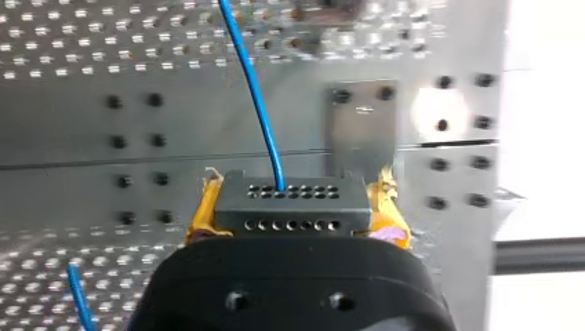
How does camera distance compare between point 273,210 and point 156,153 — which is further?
point 156,153

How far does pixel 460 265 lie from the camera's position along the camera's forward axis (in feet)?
1.152

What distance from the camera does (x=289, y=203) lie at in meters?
0.112

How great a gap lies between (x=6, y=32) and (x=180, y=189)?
0.174 metres

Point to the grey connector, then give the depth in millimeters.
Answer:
[290,210], 110 millimeters

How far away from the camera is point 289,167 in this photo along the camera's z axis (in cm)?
33.9

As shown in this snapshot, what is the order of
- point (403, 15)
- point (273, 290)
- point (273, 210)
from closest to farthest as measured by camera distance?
point (273, 290) < point (273, 210) < point (403, 15)

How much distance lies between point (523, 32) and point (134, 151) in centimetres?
31.6

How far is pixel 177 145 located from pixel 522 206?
296mm

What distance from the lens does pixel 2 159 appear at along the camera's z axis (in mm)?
329

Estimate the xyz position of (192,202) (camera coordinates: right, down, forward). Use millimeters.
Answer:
(-81, 20, 332)

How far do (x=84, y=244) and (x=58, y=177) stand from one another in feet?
0.191

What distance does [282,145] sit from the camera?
1.103ft

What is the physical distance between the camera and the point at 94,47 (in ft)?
1.048

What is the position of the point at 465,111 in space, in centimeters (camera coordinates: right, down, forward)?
(13.3, -5.1, 32.4)

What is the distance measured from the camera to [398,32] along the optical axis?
0.315m

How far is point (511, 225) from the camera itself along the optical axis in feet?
1.209

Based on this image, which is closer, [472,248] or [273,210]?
[273,210]
